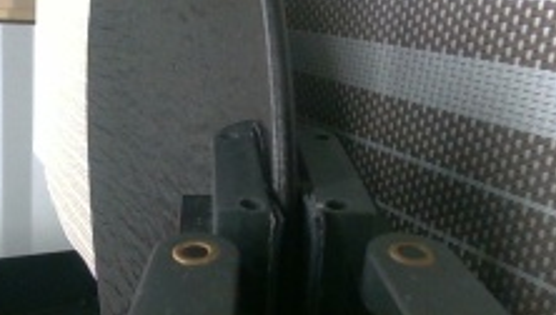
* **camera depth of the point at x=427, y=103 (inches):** 4.6
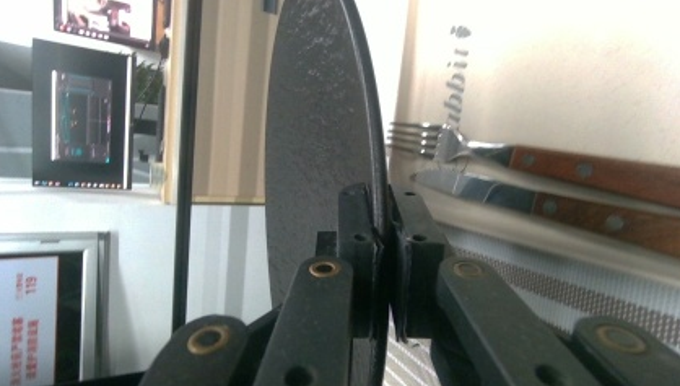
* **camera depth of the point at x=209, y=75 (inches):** 56.4
